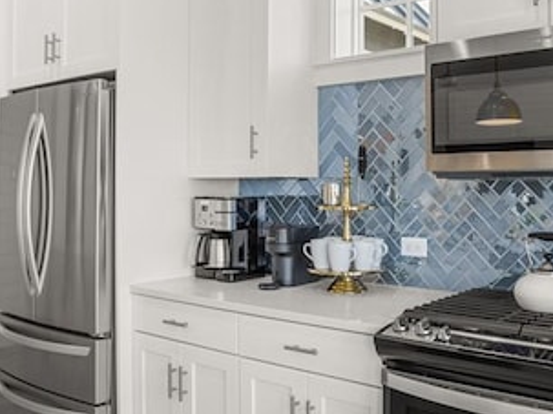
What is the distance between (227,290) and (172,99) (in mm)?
938

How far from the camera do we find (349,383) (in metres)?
1.98

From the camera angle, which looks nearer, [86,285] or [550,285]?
[550,285]

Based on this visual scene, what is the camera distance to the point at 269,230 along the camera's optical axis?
268 cm

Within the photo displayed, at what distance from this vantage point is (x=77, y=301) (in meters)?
2.80

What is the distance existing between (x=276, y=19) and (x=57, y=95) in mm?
1021

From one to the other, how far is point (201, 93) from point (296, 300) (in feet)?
3.79

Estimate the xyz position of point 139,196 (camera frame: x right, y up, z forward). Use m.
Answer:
(-0.58, 0.05, 2.81)

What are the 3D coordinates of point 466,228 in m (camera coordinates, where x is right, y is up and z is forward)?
(0.74, -0.09, 2.37)

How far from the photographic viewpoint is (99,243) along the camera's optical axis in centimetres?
271

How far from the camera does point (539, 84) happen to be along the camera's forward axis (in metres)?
1.80

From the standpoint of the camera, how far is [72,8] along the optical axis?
3.01 m

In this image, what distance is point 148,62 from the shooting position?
2824 millimetres

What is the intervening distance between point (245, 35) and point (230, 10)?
164mm

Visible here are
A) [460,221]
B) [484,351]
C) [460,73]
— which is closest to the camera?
[484,351]

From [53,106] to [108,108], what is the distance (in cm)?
34

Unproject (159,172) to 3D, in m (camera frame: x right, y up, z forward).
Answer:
(-0.51, 0.16, 2.90)

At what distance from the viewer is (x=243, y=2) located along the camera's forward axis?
9.14 ft

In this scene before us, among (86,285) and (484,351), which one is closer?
(484,351)

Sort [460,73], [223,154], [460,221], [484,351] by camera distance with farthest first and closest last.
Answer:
[223,154] → [460,221] → [460,73] → [484,351]

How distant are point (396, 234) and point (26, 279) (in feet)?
5.62

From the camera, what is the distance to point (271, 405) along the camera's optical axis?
7.22 ft
